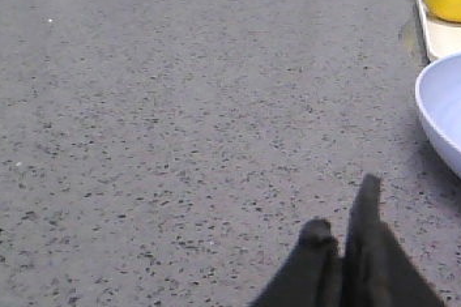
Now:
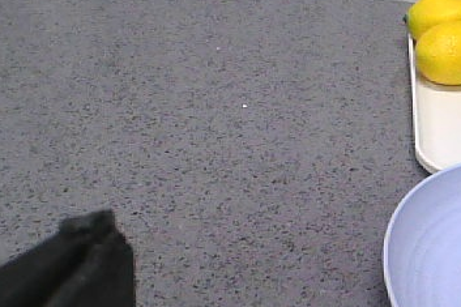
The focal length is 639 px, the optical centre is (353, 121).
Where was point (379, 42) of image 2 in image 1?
out of view
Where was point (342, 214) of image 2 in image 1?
[359, 94]
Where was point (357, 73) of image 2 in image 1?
[366, 13]
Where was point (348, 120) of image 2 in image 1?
[359, 39]
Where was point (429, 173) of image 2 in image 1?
hidden
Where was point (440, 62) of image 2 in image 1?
out of view
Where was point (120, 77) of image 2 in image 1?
out of view
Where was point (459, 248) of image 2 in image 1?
out of view
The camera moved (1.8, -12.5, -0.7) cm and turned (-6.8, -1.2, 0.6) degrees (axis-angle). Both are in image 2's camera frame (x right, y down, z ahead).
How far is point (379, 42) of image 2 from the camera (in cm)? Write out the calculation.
Same point in image 1: out of view, so can't triangulate
Estimated depth ≈ 64.0 cm
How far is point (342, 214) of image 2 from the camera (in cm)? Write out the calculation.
Same point in image 1: (359, 94)
Lens distortion: small
Without the rotation = (359, 94) rotated by (6.8, 1.2, -0.6) degrees = (372, 17)
Shift in y = 17 - 214 = -197 px
Pixels from centre = 17 - 121 = -104 px
Depth = (focal length * move down - pixels from centre * move ahead) / shift = (639 * (-12.5) - (-104) * (-0.7)) / (-197) = (-7987.5 - 72.8) / (-197) = -8060.3 / (-197) = 40.9 cm
